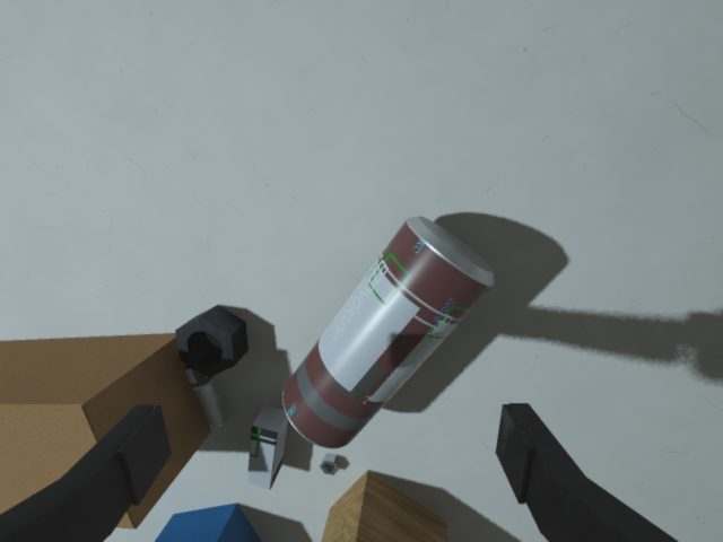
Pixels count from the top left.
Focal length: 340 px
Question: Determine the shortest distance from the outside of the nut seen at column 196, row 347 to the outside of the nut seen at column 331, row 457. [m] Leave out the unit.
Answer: 0.10

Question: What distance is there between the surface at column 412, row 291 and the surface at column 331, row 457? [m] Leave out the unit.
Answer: 0.17

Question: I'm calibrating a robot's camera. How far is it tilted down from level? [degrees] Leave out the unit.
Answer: 70

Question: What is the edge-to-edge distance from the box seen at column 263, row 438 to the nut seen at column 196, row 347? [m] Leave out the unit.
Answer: 0.04

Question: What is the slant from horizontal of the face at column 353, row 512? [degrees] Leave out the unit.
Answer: 90

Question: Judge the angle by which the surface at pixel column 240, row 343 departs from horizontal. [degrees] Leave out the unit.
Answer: 90

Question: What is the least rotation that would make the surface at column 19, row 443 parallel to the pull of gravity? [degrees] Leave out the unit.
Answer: 90

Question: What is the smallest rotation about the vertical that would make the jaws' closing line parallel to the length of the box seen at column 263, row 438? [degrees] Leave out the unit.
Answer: 79

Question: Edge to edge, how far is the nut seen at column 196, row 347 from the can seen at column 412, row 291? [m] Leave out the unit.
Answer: 0.04

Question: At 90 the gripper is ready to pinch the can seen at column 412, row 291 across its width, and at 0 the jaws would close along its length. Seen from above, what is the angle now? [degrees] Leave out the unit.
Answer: 56

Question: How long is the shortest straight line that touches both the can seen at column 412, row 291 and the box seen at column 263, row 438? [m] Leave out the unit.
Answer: 0.04

